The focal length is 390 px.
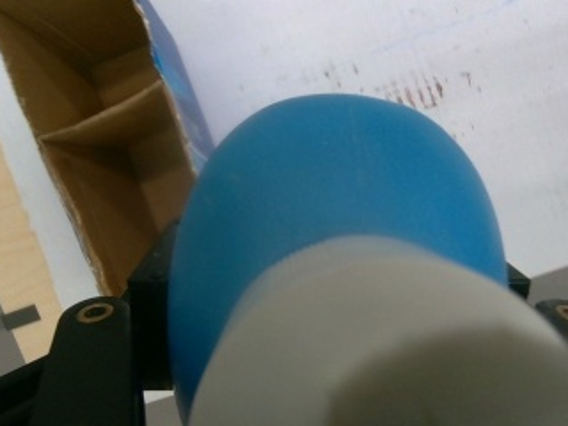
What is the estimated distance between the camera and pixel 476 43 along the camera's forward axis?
16.78 inches

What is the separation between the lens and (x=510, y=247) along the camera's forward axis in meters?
0.450

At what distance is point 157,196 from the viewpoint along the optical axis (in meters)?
0.430

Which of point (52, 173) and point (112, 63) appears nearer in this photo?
point (52, 173)

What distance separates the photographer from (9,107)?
42.7 centimetres

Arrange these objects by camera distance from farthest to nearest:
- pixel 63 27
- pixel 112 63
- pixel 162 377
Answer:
pixel 112 63
pixel 63 27
pixel 162 377

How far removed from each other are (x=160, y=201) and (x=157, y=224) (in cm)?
2.7

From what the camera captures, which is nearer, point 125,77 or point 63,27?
point 63,27

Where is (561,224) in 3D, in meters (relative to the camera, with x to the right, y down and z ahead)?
(0.319, 0.013, 0.450)

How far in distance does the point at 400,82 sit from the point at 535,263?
0.856 feet

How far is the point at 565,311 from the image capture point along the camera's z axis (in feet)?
0.277

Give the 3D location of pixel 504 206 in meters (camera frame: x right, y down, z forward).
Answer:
(0.251, -0.007, 0.445)

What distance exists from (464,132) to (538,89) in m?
0.095

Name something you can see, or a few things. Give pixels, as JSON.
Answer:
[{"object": "bottle", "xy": [339, 205]}]

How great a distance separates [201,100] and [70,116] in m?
0.143

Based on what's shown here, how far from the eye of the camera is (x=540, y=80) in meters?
0.433

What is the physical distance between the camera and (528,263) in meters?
0.452

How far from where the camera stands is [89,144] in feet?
1.072
